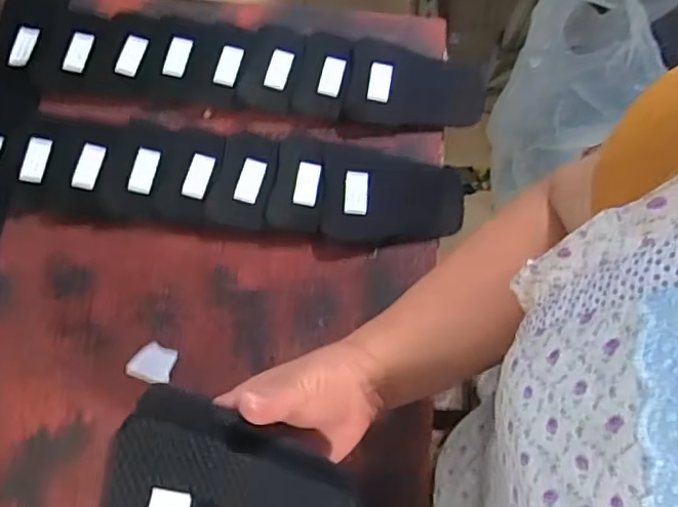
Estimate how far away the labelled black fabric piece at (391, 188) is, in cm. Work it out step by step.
Endpoints: (323, 195), (464, 195)
True size ≈ 13.7 cm
Apparent size = 464 - 323 = 141 px
Focal length ≈ 610 px
Distance from the camera = focal length · true size / apparent size = 610 · 13.7 / 141 = 59.3 cm
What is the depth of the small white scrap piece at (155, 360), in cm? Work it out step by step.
Endpoints: (126, 364), (169, 380)
True size ≈ 4.2 cm
Apparent size = √((169 - 126)² + (380 - 364)²) = 46 px
Distance from the camera = focal length · true size / apparent size = 610 · 4.2 / 46 = 55.7 cm
